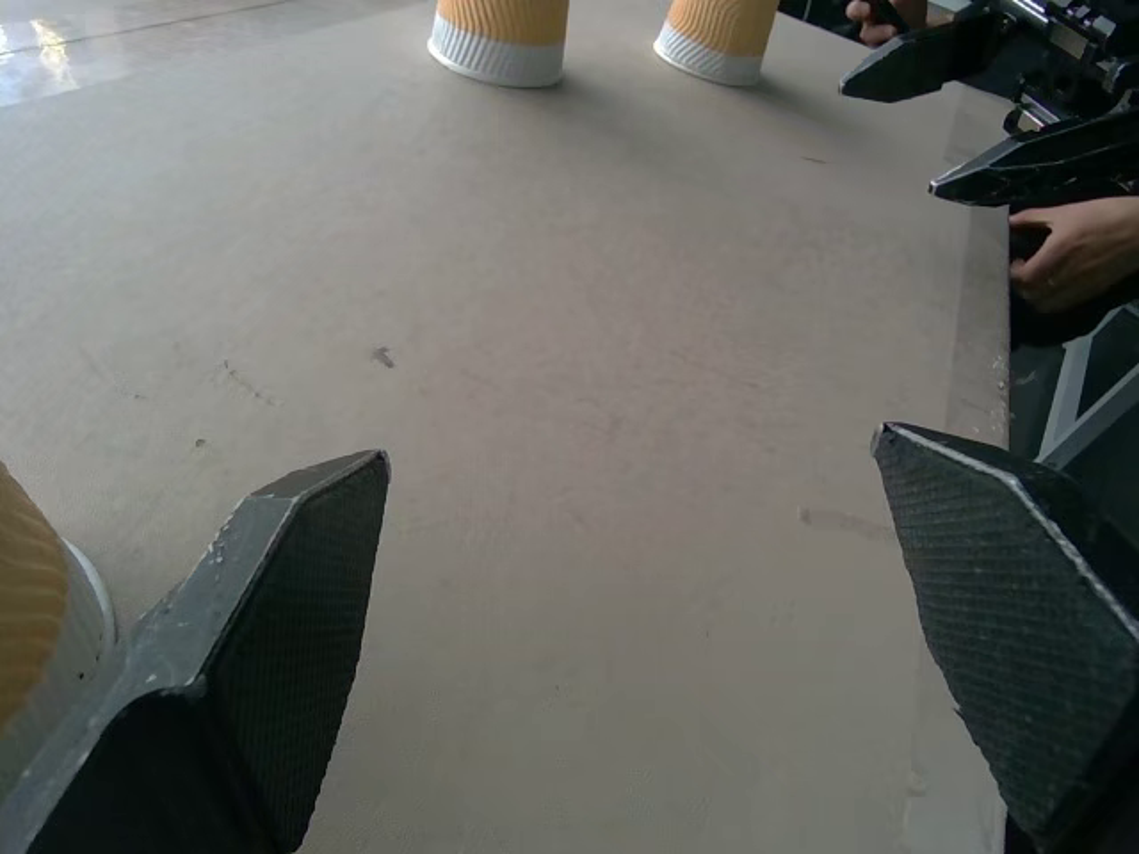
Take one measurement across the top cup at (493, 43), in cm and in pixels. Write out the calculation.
True size ≈ 6.8 cm
Opposite edges: (429, 43), (563, 43)
Apparent size = 563 - 429 = 134 px
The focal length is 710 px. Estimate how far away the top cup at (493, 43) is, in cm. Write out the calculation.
Distance from the camera = focal length · true size / apparent size = 710 · 6.8 / 134 = 36.0 cm
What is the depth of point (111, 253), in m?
0.201
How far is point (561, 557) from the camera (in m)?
0.163
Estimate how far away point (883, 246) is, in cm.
32.0
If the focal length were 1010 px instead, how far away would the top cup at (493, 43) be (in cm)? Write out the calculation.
Distance from the camera = focal length · true size / apparent size = 1010 · 6.8 / 134 = 51.3 cm
